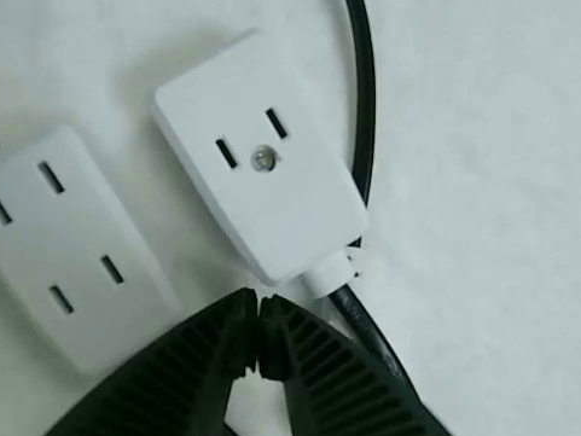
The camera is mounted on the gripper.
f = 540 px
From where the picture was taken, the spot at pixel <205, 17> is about 14.3 centimeters away.
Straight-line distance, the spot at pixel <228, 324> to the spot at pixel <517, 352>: 8.9 centimeters.
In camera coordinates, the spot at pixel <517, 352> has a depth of 15.5 centimeters.
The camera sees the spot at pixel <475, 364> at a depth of 15.3 centimeters.
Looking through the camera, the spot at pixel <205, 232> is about 14.3 centimeters away.
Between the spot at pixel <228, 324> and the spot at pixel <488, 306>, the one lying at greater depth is the spot at pixel <488, 306>.
